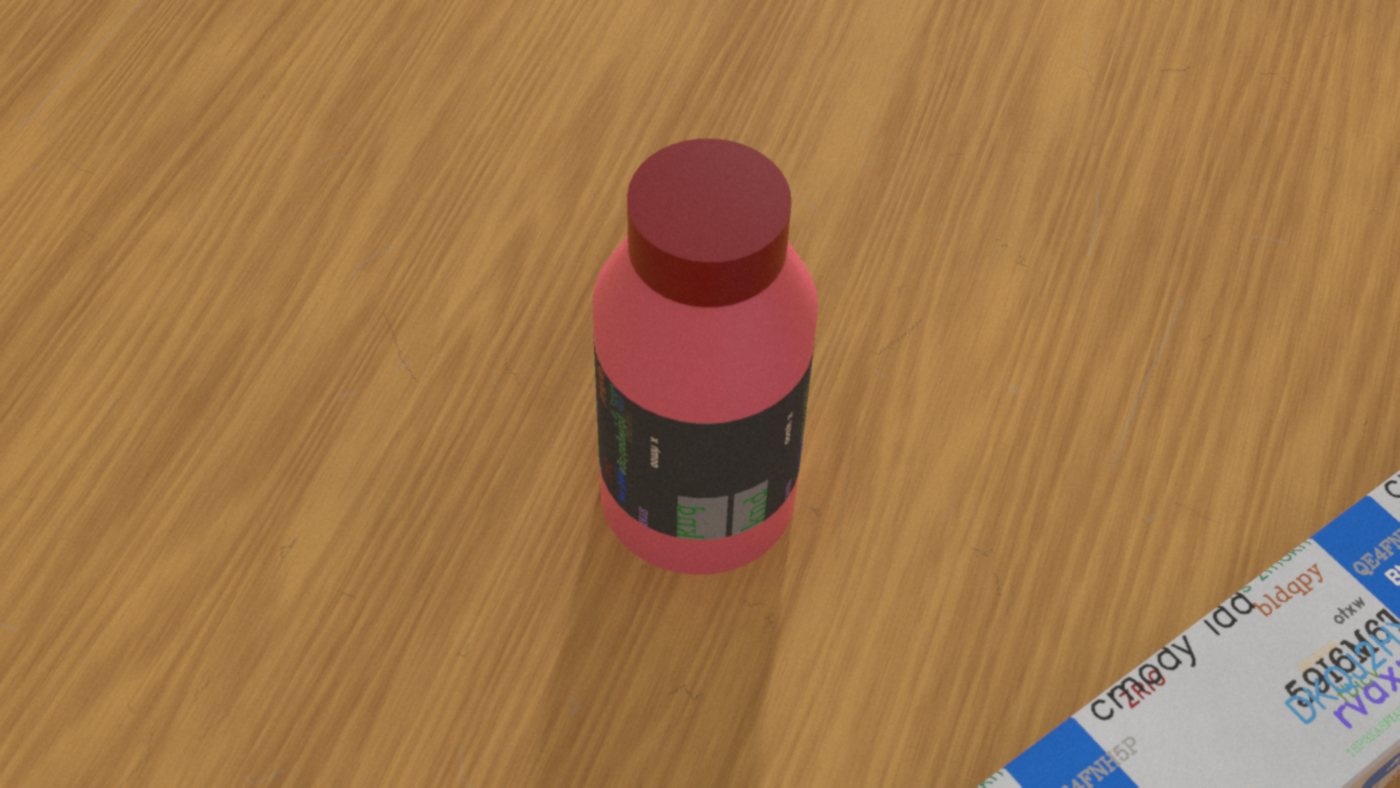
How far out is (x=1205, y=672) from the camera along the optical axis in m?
0.338

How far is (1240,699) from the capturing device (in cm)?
33.5

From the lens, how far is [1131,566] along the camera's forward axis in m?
0.400

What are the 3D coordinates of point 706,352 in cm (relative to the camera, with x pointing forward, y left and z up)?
(33.7, -0.1, 0.8)

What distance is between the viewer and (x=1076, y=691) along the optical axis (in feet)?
1.255

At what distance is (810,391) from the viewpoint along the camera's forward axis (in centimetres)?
42.6

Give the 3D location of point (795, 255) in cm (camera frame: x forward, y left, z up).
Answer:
(35.0, -1.8, 2.7)

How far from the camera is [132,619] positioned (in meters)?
0.388

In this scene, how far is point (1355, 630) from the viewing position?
344 millimetres

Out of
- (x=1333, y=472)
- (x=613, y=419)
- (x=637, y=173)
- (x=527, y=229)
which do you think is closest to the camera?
(x=637, y=173)

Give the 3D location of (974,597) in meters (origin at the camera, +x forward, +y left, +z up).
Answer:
(0.395, -0.060, -0.044)

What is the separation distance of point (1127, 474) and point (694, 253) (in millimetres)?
142

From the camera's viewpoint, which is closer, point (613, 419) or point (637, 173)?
point (637, 173)

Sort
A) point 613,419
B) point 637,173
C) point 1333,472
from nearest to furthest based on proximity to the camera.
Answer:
point 637,173 → point 613,419 → point 1333,472

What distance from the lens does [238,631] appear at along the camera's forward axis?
387 mm

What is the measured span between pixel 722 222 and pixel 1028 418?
0.126m

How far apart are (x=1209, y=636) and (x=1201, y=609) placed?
2.10 inches

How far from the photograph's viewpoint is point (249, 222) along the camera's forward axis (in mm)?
453

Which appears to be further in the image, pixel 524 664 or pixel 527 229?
pixel 527 229

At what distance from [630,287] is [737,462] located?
0.150ft

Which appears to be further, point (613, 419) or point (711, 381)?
point (613, 419)

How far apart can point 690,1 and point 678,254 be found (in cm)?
20.0

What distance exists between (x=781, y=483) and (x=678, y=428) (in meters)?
0.039
